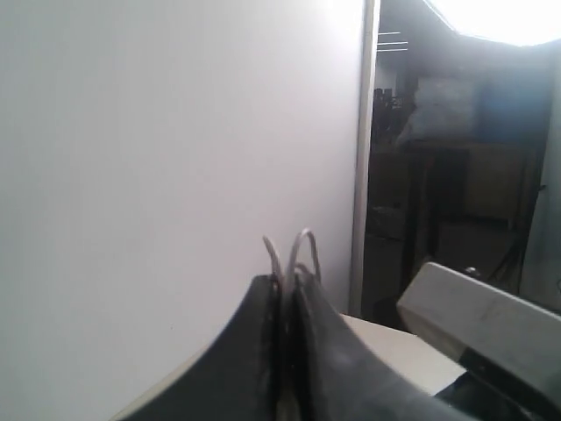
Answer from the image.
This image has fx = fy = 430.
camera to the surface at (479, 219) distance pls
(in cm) 265.1 centimetres
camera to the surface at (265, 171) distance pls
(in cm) 94.6 centimetres
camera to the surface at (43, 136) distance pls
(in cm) 49.9 centimetres
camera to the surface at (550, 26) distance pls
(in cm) 126.1 centimetres
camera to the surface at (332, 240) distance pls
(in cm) 136.2 centimetres
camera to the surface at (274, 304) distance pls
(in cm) 10.0 centimetres
